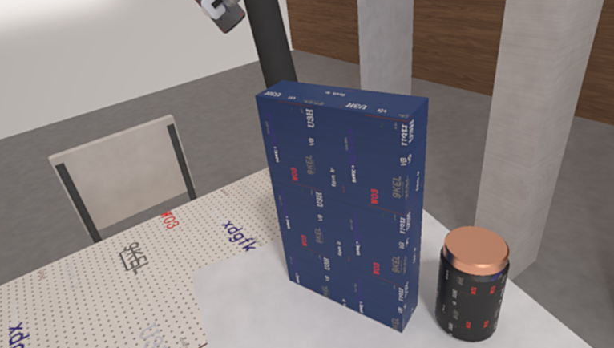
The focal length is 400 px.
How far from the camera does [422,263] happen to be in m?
0.590

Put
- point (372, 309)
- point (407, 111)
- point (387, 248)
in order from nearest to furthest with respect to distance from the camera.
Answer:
point (407, 111)
point (387, 248)
point (372, 309)

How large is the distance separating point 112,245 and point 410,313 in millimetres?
520

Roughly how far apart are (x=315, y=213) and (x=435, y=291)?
0.210 meters

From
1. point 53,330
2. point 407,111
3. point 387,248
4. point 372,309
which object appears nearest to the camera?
point 407,111

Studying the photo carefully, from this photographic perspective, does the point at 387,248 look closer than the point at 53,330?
Yes

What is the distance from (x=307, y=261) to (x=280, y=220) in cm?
6.7

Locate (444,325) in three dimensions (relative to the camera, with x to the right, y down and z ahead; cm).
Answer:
(16.4, 18.2, 48.2)

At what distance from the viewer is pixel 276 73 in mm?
562

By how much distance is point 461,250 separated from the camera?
431 mm

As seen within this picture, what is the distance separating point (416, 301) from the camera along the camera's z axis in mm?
518

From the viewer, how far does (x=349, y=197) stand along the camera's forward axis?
0.430m

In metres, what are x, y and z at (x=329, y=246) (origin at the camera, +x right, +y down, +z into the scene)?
(0.028, 0.089, 0.492)

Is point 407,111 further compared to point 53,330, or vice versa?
point 53,330

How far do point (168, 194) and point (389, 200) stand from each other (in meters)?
1.302

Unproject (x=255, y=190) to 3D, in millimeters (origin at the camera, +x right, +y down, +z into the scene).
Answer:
(-105, 33, 806)

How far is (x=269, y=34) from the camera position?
55.0cm

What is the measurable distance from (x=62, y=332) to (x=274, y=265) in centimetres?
31.2

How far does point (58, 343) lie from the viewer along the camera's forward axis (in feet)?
1.754

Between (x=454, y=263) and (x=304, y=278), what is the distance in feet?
0.709

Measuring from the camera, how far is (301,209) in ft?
1.599

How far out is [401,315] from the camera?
47.8cm

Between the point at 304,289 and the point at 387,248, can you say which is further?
the point at 304,289
